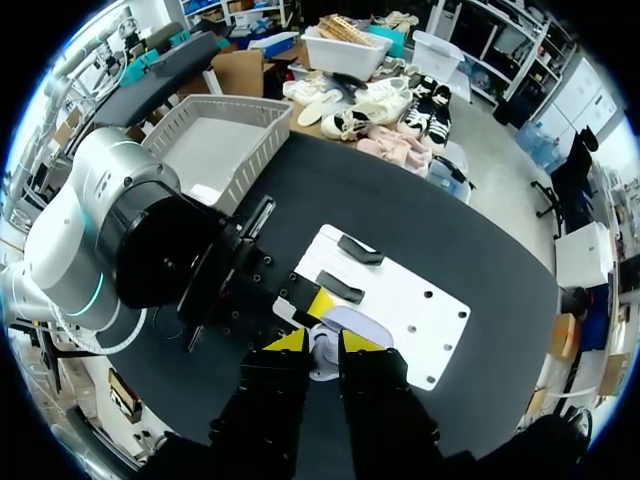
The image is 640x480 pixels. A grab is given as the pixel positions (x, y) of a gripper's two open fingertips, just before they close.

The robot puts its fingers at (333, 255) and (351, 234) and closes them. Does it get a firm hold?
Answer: Yes

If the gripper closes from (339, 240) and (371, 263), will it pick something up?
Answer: No

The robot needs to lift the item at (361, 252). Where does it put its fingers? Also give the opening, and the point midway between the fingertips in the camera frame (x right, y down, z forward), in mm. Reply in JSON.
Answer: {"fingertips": [[351, 265], [364, 242]], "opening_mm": 42, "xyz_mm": [51, 4, 313]}

